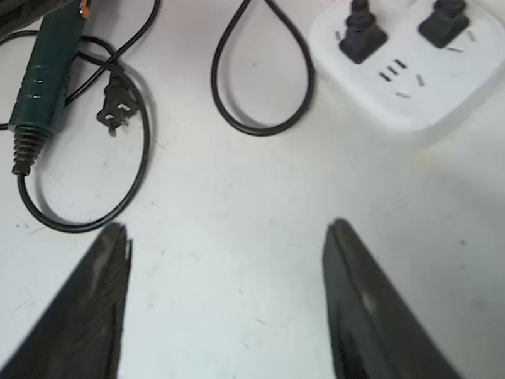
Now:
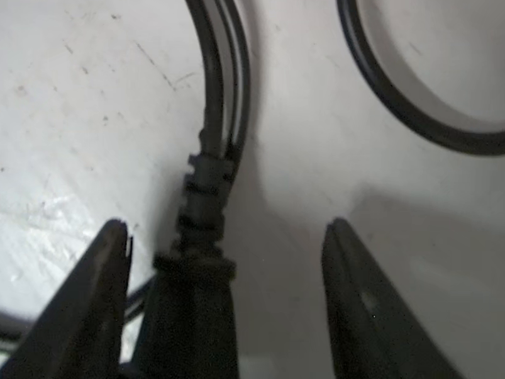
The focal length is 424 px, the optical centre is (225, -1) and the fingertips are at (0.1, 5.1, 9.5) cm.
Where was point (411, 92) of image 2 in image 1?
[246, 122]
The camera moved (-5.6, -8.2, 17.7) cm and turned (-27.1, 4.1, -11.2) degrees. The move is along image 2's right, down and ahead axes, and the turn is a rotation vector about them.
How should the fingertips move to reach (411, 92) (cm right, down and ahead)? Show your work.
Match in image 1: (246, 122)
Lens distortion: small
Without the rotation = (246, 122) rotated by (27.1, -4.1, 11.2) degrees = (211, -83)
Parallax in x = 211 - 411 = -200 px
Pixels from centre = 211 - 225 = -14 px
Depth = (focal length * move right - pixels from centre * move ahead) / parallax = (424 * (-5.6) - (-14) * 17.7) / (-200) = (-2374.4 - (-247.8)) / (-200) = -2126.6 / (-200) = 10.6 cm
Right of the camera = (x - centre x) * depth / focal length = (411 - 225) * 10.6 / 424 = 4.6 cm
Down from the camera = (y - centre y) * depth / focal length = (92 - (-1)) * 10.6 / 424 = 2.3 cm
Offset = (right, down, depth) - fingertips = (4.6, 2.3, 10.6) - (0.1, 5.1, 9.5) = (4.5, -2.8, 1.1) cm
If I closed now, would that point be between the fingertips? no
